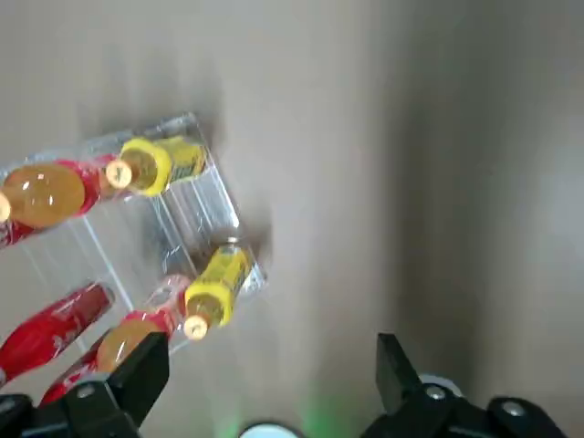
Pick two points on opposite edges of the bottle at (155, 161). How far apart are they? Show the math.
Actual size ≈ 6.2 cm
Opposite edges: (155, 141), (157, 193)
Size in pixels = √((157 − 155)² + (193 − 141)²) = 52 px
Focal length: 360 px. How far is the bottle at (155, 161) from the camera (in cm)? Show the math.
Distance from the camera = focal length × actual size / size in pixels = 360 × 6.2 / 52 = 42.9 cm
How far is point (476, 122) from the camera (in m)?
0.54
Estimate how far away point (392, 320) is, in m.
0.64
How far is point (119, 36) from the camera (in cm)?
54.0
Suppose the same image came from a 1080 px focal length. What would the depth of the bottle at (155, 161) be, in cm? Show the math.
Distance from the camera = focal length × actual size / size in pixels = 1080 × 6.2 / 52 = 128.8 cm
